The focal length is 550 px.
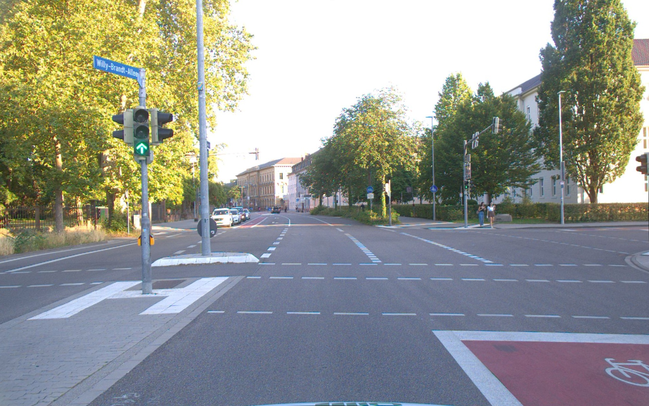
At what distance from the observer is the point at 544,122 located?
4348 centimetres

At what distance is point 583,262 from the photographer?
15477 mm

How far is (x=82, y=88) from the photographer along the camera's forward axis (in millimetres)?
24965

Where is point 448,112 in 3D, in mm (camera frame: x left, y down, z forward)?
(-11791, -8279, 54152)

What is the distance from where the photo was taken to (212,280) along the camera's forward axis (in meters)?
11.4

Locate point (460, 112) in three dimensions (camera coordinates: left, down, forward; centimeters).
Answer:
(-1126, -712, 4694)

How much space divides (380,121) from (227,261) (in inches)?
1219

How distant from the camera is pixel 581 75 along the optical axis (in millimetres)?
39196

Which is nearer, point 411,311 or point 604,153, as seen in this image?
point 411,311

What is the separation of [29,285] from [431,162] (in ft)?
144

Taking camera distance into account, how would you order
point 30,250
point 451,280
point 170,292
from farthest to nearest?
point 30,250
point 451,280
point 170,292

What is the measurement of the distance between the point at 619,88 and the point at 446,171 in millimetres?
14155

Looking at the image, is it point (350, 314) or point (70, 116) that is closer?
point (350, 314)

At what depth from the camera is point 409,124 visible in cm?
4197

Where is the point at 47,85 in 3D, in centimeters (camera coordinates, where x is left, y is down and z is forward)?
(1208, -467, 2338)

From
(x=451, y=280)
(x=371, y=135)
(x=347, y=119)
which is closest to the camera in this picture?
(x=451, y=280)

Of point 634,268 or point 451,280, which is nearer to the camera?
point 451,280

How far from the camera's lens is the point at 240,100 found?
42016 mm

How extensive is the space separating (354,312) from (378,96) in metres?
36.5

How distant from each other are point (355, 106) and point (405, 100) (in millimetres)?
10126

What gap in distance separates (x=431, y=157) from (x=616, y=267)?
131 feet

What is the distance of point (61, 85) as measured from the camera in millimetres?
24512

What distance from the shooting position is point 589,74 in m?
38.9
